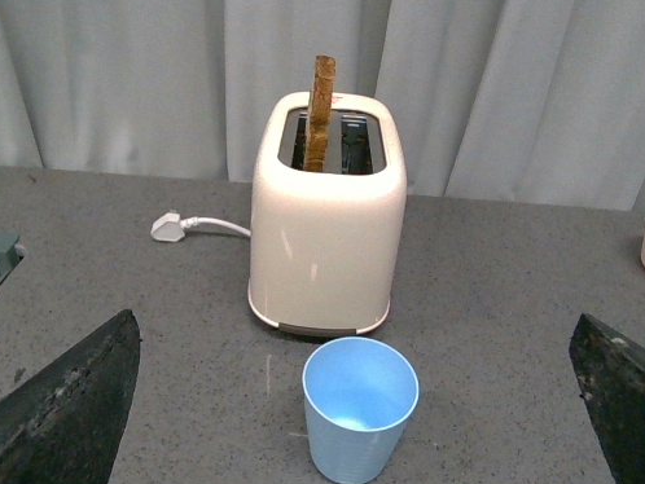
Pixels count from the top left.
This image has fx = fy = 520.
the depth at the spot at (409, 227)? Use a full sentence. The camera is separated from the spot at (409, 227) by 66.5 centimeters.
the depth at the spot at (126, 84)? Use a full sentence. The camera is separated from the spot at (126, 84) by 65.8 centimeters.
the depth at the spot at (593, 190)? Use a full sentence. The camera is separated from the spot at (593, 190) by 71.7 centimeters.
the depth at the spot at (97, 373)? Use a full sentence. The camera is separated from the spot at (97, 373) by 8.0 centimeters.
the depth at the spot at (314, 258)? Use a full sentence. The camera is separated from the spot at (314, 258) by 42.9 centimeters.
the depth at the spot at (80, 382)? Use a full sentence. The camera is separated from the spot at (80, 382) by 7.6 centimeters.
